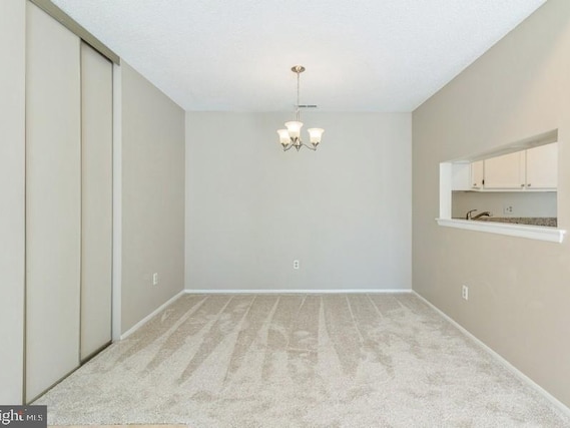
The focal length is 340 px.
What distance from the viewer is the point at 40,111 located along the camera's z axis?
2230 millimetres

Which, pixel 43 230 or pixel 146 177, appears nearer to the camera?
pixel 43 230

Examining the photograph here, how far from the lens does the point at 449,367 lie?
2462 millimetres

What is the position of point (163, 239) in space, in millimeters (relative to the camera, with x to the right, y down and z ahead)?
(-1426, 296, 4066)

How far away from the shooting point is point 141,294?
3517mm

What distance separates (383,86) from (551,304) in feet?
8.56

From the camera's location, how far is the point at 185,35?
8.70ft

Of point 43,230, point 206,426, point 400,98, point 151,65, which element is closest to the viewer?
point 206,426

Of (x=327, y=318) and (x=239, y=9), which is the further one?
(x=327, y=318)

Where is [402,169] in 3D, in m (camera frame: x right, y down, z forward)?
(1.64, -0.61, 4.67)

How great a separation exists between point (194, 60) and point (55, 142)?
4.56 feet

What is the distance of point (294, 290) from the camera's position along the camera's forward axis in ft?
15.7

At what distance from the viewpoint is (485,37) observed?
2552mm

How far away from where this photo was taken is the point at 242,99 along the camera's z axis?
4.21 m

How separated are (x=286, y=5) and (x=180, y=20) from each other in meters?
0.78

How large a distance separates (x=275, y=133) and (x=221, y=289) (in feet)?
7.54

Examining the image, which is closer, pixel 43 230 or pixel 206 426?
pixel 206 426

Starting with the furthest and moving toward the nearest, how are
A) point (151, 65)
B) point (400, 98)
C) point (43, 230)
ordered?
point (400, 98) → point (151, 65) → point (43, 230)

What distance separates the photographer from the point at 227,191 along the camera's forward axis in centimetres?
478

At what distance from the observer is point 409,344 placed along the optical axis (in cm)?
290

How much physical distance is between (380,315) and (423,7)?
2.90 meters

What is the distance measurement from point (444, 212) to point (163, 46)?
328cm

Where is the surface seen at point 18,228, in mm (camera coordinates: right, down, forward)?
(-1524, 81, 2007)
